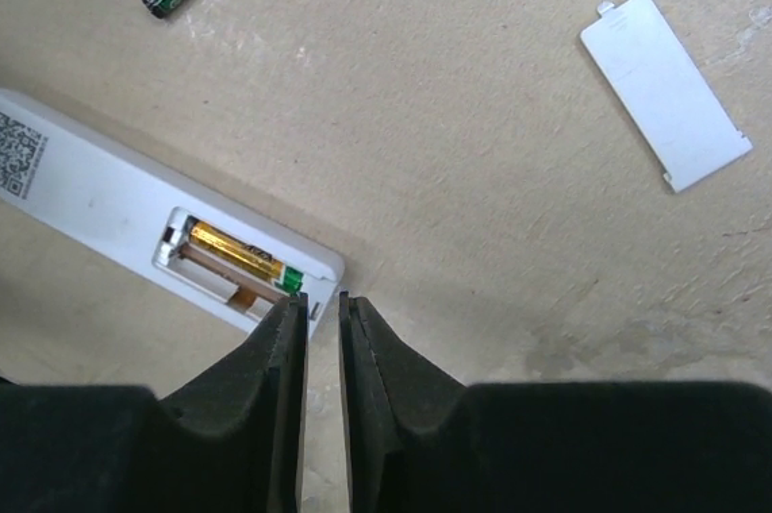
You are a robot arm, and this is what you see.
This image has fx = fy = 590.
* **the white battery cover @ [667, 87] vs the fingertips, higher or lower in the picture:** higher
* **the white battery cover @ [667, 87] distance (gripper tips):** 131 millimeters
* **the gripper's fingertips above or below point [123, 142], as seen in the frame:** below
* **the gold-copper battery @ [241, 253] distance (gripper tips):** 61 millimeters
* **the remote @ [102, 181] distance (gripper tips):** 102 millimeters
